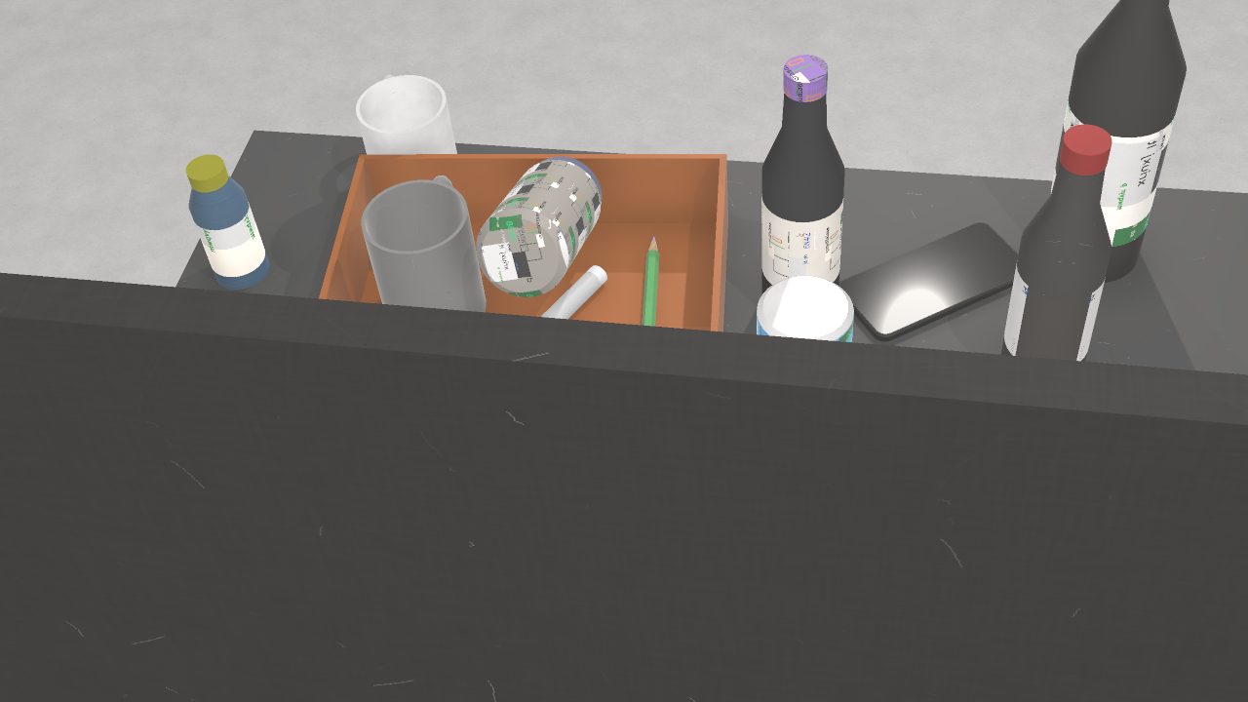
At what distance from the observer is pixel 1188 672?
1.851 feet

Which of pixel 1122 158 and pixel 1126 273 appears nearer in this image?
pixel 1122 158

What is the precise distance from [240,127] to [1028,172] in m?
1.30

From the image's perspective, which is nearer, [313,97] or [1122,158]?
[1122,158]

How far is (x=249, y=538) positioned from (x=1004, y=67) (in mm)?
2165

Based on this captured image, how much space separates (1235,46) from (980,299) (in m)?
1.61

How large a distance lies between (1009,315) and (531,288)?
1.134 feet

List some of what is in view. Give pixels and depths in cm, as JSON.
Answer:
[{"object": "marker", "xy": [577, 293], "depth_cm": 121.0}, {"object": "bottle", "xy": [225, 224], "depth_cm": 121.3}]

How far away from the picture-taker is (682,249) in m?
1.26

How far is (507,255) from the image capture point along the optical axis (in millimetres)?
1117

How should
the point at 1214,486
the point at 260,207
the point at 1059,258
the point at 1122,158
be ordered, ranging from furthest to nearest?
the point at 260,207
the point at 1122,158
the point at 1059,258
the point at 1214,486

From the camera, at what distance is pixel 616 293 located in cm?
122.8

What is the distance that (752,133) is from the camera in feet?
8.15

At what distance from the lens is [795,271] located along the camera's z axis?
1.15 meters

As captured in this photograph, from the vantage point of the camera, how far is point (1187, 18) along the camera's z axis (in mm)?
2604

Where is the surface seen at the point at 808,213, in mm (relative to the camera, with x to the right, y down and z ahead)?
(133, -99, 1101)

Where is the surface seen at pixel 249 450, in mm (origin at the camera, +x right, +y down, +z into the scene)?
(-137, 37, 561)

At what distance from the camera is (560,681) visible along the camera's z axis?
65.2cm
